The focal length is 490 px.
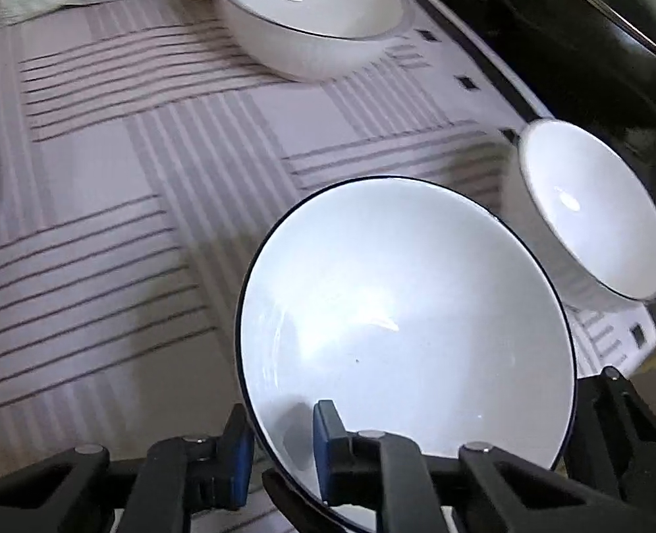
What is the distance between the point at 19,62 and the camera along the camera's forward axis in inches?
10.04

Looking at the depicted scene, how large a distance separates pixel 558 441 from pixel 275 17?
11.42 inches

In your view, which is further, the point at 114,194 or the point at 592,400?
the point at 114,194

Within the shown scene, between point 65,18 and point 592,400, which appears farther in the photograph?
point 65,18

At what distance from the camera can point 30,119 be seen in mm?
237

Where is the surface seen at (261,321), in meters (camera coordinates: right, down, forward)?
(-0.020, 0.016, 0.146)

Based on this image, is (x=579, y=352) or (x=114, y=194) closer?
(x=114, y=194)

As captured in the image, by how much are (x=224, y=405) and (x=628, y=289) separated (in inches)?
9.16

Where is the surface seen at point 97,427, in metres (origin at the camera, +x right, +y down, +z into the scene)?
(-0.092, 0.065, 0.175)

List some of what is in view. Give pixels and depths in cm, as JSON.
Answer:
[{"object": "large white bowl", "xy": [406, 322], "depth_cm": 17.4}, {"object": "striped mat", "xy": [142, 170], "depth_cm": 24.0}]

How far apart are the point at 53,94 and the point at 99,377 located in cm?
17.8

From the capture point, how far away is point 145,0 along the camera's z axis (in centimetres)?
31.2

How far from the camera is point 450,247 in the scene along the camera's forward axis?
0.172 metres

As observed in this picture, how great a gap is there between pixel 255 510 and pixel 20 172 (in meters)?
0.204

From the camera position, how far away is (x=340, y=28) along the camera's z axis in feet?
1.032

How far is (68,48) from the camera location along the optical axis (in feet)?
0.887

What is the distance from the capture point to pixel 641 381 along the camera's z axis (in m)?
1.038

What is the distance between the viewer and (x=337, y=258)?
0.163 meters
